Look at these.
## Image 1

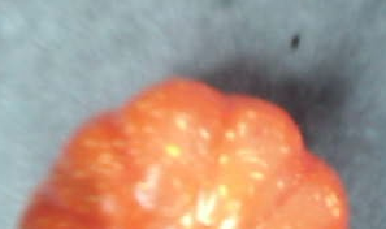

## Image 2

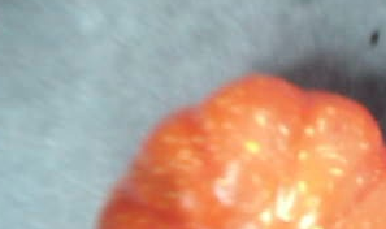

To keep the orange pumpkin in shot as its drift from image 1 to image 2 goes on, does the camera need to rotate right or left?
Right
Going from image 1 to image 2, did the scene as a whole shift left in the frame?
No
